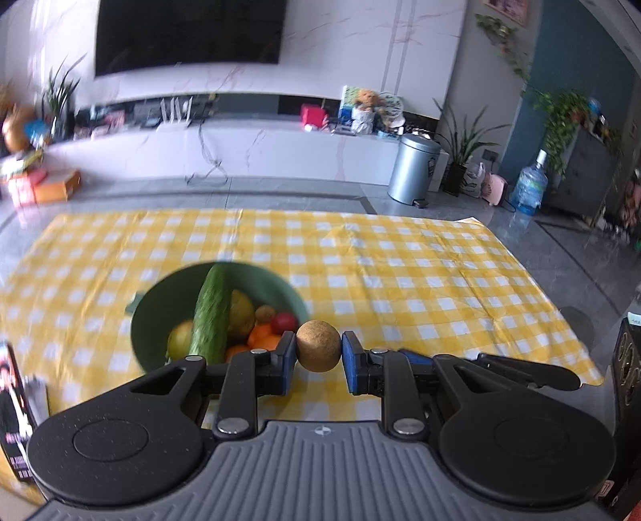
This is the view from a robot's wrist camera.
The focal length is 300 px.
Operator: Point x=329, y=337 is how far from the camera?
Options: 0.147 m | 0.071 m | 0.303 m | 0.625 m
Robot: 0.147 m
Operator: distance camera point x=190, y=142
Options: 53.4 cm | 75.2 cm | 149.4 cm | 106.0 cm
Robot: 149.4 cm
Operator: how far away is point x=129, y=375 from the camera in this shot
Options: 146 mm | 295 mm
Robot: 295 mm
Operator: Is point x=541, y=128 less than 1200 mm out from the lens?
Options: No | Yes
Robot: No
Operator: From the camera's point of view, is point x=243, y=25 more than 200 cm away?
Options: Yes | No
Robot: No
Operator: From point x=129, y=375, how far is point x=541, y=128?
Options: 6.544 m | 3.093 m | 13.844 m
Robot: 3.093 m
